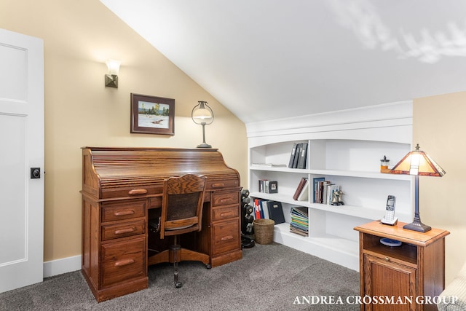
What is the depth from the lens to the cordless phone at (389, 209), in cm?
193.0
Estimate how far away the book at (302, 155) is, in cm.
315.8
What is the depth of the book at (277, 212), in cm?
361.3
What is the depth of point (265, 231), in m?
3.268
